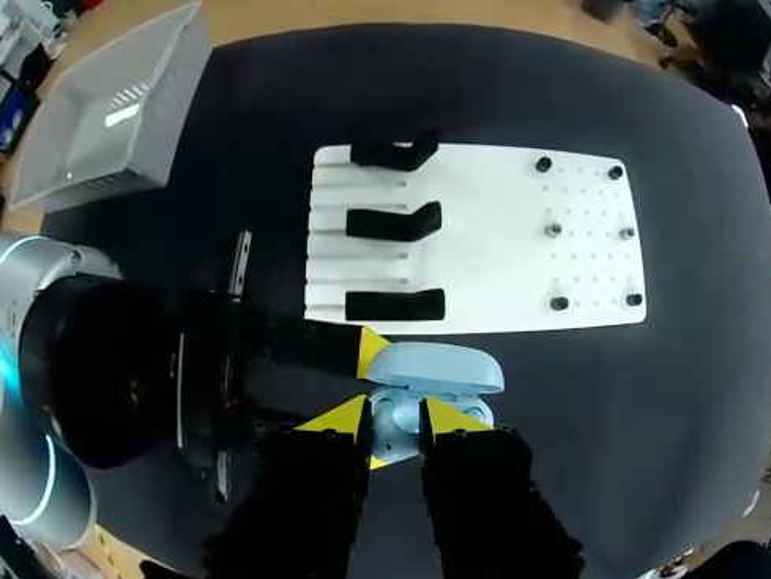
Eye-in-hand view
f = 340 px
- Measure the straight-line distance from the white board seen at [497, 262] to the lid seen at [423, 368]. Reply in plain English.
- The vector from the white board seen at [497, 262] to the lid seen at [423, 368] has a length of 6.6 inches.
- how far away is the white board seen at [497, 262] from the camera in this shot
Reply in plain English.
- The white board seen at [497, 262] has a depth from the camera of 10.1 inches.
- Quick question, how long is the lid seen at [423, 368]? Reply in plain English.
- The real-world length of the lid seen at [423, 368] comes to approximately 1.8 inches.
